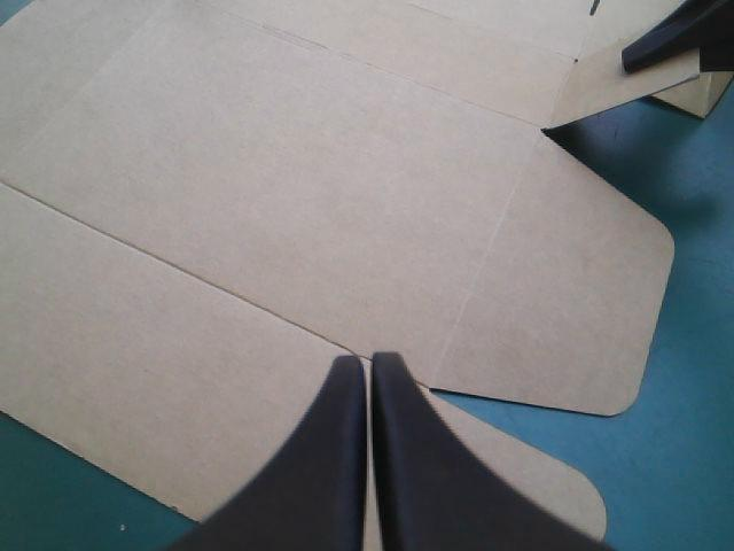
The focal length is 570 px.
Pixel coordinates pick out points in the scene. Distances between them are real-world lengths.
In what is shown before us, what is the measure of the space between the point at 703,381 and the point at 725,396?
0.45 inches

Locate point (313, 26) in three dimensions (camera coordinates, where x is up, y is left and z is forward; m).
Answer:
(0.144, 0.032, 0.373)

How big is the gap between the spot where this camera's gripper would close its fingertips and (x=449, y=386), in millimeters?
153

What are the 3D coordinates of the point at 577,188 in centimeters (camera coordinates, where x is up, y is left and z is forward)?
(3.4, -12.5, 33.1)

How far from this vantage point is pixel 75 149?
0.305m

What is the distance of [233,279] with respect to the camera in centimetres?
27.8

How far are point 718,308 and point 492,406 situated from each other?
0.457ft

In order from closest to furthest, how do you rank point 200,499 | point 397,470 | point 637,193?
point 397,470, point 200,499, point 637,193

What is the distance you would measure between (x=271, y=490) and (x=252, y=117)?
285 mm

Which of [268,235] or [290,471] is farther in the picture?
[268,235]

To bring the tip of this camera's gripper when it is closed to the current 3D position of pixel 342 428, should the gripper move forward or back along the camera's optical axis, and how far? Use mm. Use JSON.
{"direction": "back", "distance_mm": 34}

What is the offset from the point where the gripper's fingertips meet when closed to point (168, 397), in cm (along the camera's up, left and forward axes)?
(-3.4, 8.6, 12.8)

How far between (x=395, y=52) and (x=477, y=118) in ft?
0.237

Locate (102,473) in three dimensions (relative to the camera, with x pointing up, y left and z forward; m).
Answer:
(-0.091, 0.105, 0.231)

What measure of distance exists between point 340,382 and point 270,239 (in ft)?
0.646

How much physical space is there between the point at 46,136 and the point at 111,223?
0.222ft

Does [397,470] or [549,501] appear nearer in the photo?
[397,470]

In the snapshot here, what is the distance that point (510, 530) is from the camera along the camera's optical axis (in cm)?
6.0

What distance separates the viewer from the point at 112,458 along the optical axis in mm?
234

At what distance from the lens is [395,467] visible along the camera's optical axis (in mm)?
76

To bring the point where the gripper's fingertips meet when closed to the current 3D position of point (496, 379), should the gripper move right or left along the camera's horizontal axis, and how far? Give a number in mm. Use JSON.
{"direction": "right", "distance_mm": 61}

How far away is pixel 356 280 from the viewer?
0.937ft

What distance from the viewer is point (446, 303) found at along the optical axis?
0.285 metres

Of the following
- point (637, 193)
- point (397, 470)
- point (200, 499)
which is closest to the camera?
point (397, 470)

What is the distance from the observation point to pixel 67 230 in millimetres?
282

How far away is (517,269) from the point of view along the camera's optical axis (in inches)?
11.80

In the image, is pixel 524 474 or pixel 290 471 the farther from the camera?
pixel 524 474
